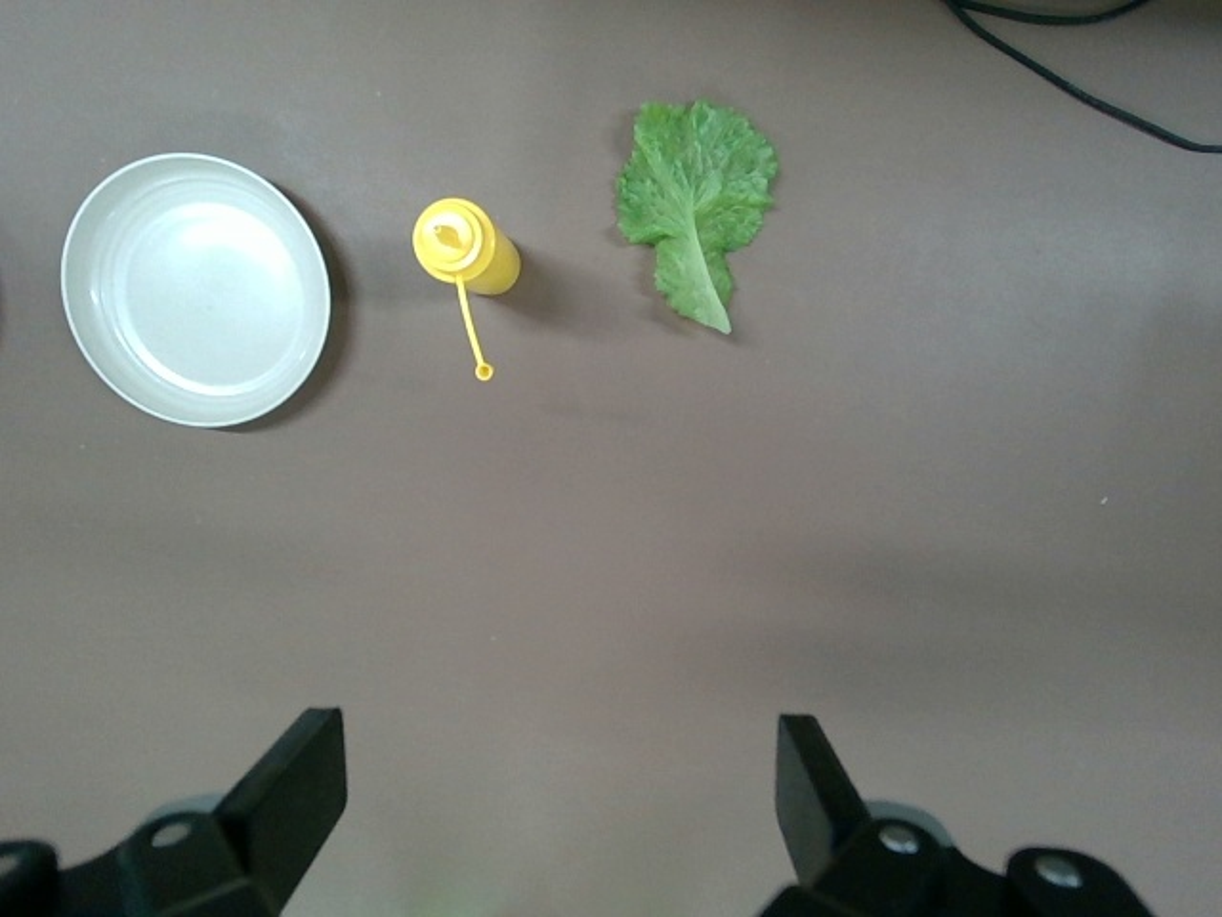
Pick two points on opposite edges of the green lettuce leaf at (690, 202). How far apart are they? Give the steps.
Actual span ≈ 14.1 cm
Endpoints: (661, 291), (722, 108)
Span in pixels = √((722 − 661)² + (291 − 108)²) = 193 px
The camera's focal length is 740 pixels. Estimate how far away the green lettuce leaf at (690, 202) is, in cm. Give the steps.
Distance from the camera = focal length × actual span ÷ span in pixels = 740 × 14.1 ÷ 193 = 54.1 cm
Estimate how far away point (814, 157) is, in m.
0.553
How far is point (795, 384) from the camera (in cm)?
58.0
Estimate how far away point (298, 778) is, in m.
0.128
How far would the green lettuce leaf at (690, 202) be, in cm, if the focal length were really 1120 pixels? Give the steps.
Distance from the camera = focal length × actual span ÷ span in pixels = 1120 × 14.1 ÷ 193 = 81.8 cm
